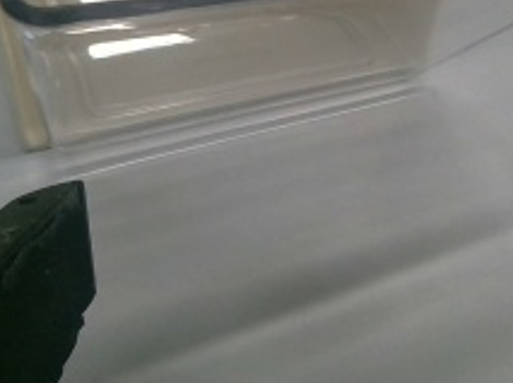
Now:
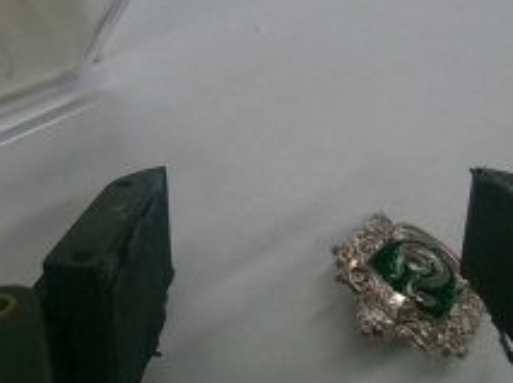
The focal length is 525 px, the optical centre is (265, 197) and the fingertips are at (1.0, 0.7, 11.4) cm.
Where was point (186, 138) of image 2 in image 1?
[489, 130]
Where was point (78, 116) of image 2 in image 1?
[410, 100]
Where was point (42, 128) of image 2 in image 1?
[384, 104]
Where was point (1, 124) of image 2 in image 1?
[355, 95]
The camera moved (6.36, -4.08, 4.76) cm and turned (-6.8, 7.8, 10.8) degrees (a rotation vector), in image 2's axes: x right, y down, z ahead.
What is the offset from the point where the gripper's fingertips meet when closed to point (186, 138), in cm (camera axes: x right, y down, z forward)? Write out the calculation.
In image 1: (489, 130)
Lens distortion: small
With the camera's turn undone = (489, 130) rotated by (6.8, -7.8, -10.8) degrees = (392, 36)
Parallax in x = 392 - 186 = 206 px
Pixels from centre = 392 - 265 = 127 px
Depth = (focal length × move right - pixels from centre × move ahead) / parallax = (525 × 6.36 - 127 × 4.76) / 206 = (3339 - 604.52) / 206 = 2734.48 / 206 = 13.3 cm
Right of the camera = (x - centre x) × depth / focal length = (186 - 265) × 13.3 / 525 = -2.0 cm
Down from the camera = (y - centre y) × depth / focal length = (138 - 197) × 13.3 / 525 = -1.5 cm
Offset = (right, down, depth) - fingertips = (-2.0, -1.5, 13.3) - (1.0, 0.7, 11.4) = (-3.0, -2.2, 1.9) cm
Between the fingers? no
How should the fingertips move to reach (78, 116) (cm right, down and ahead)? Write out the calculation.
In image 1: (410, 100)
Lens distortion: small
With the camera's turn undone = (410, 100) rotated by (6.8, -7.8, -10.8) degrees = (313, 18)
Parallax in x = 313 - 78 = 235 px
Pixels from centre = 313 - 265 = 48 px
Depth = (focal length × move right - pixels from centre × move ahead) / parallax = (525 × 6.36 - 48 × 4.76) / 235 = (3339 - 228.48) / 235 = 3110.52 / 235 = 13.2 cm
Right of the camera = (x - centre x) × depth / focal length = (78 - 265) × 13.2 / 525 = -4.7 cm
Down from the camera = (y - centre y) × depth / focal length = (116 - 197) × 13.2 / 525 = -2.0 cm
Offset = (right, down, depth) - fingertips = (-4.7, -2.0, 13.2) - (1.0, 0.7, 11.4) = (-5.7, -2.7, 1.8) cm
Between the fingers? no
